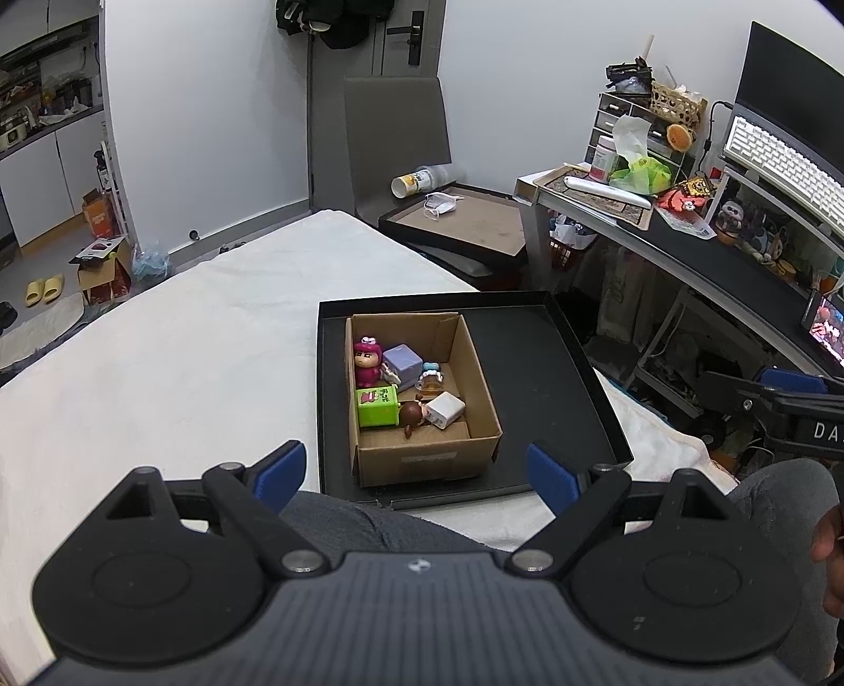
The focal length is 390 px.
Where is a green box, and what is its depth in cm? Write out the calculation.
Position in the image: (377, 405)
Edge pixels: (356, 409), (400, 404)
Span in pixels = √((400 - 356)² + (409 - 404)²) = 44 px
True span ≈ 5.3 cm
Depth = focal length × true span / span in pixels = 390 × 5.3 / 44 = 47.0 cm
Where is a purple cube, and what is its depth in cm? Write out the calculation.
Position in the image: (402, 362)
Edge pixels: (383, 353), (417, 380)
Span in pixels = √((417 - 383)² + (380 - 353)²) = 43 px
True span ≈ 5.8 cm
Depth = focal length × true span / span in pixels = 390 × 5.8 / 43 = 52.6 cm
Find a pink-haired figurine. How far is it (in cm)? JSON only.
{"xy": [367, 359], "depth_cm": 51.0}
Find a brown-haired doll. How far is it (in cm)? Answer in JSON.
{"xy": [410, 415], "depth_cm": 48.0}
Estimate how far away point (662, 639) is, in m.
0.035
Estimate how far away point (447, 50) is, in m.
0.982
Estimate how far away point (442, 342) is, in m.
0.555
